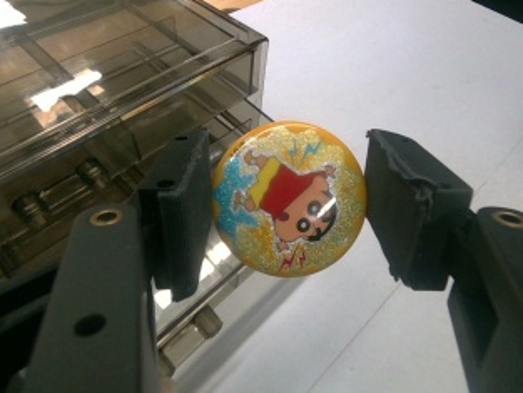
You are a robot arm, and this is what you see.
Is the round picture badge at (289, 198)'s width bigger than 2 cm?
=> yes
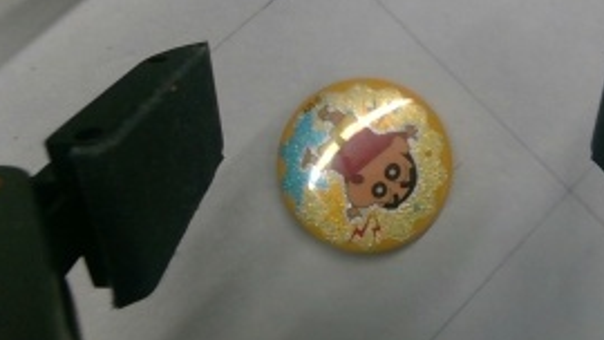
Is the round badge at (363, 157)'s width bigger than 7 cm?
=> no
